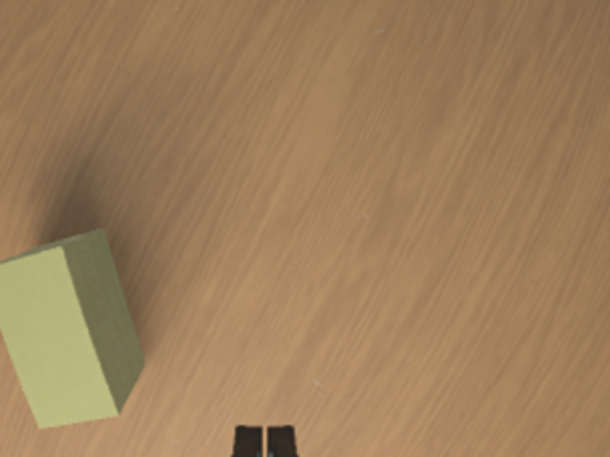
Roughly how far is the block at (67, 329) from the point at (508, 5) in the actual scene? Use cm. approx. 30.5 cm
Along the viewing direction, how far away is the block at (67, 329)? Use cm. approx. 20.9 cm
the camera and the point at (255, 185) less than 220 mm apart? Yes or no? no
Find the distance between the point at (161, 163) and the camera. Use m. approx. 0.271 m
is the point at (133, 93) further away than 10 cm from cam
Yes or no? yes
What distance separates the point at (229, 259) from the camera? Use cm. approx. 28.1 cm
